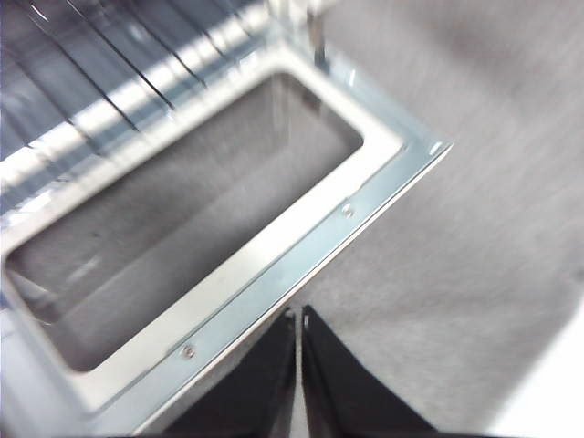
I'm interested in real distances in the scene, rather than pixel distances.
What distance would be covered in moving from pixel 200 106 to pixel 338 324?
0.570ft

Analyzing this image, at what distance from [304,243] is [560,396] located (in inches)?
7.21

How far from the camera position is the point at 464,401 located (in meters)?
0.251

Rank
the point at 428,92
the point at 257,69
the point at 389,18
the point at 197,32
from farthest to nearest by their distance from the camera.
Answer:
1. the point at 389,18
2. the point at 428,92
3. the point at 257,69
4. the point at 197,32

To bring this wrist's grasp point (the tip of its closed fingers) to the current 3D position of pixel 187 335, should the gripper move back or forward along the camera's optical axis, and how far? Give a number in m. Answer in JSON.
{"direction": "forward", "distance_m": 0.086}

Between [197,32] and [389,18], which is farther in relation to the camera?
[389,18]

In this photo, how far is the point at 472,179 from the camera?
310 mm

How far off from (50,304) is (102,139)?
4.29 inches

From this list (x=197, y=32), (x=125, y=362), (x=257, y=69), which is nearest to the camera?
(x=125, y=362)

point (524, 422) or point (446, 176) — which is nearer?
point (524, 422)

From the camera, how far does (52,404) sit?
0.667ft

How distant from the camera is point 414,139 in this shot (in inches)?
10.58

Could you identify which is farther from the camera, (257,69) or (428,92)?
(428,92)

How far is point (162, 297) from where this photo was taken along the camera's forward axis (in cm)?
26.6

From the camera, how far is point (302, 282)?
0.232 metres

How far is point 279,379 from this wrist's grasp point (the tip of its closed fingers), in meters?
0.053

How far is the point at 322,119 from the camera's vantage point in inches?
12.79

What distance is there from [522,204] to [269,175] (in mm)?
185

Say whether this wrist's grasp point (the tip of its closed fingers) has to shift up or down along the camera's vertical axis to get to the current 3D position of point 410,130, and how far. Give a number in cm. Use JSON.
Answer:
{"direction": "up", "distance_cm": 8.6}

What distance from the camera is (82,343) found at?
25.3 centimetres

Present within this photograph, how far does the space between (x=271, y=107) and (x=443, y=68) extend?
15.0 centimetres

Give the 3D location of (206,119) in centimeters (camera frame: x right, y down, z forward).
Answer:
(-7.1, -7.7, 31.9)

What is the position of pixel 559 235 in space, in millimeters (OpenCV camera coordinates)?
(185, 12, 295)

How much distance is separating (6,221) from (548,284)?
34.4 cm

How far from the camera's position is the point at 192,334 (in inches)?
8.63

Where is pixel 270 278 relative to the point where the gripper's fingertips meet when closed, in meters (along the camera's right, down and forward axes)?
(-0.016, 0.006, 0.099)

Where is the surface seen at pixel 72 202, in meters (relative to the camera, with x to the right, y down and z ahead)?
(-0.142, -0.011, 0.261)
